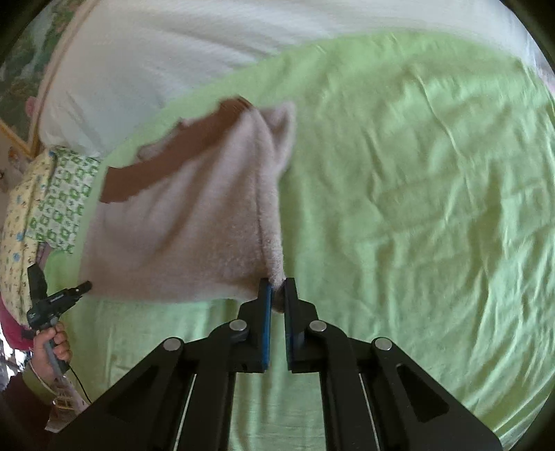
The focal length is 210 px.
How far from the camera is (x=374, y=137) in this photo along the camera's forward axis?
7.00 inches

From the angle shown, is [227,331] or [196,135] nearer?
[227,331]

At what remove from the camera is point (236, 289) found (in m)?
0.14

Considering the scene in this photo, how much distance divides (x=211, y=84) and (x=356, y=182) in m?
0.33

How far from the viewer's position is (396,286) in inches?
5.09

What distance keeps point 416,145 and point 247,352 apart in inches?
8.11

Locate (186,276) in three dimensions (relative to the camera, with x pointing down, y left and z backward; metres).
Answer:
(0.041, 0.076, -0.167)

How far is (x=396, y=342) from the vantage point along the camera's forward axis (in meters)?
0.11

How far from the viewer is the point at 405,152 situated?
15.8cm

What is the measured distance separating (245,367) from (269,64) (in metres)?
0.39

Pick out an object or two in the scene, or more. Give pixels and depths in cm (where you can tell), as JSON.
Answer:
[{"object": "brown band", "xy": [167, 163]}, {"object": "garment", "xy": [180, 226], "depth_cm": 20.6}]

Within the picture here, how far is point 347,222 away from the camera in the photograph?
0.543 ft

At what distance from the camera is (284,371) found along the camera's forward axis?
0.14 meters

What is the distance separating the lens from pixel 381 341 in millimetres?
64

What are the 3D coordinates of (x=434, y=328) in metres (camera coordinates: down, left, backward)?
(0.069, -0.111, -0.105)

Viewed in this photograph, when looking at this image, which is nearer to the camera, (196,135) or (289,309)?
(289,309)

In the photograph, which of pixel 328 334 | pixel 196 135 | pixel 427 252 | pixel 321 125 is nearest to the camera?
pixel 328 334

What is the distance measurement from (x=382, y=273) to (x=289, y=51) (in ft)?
1.15
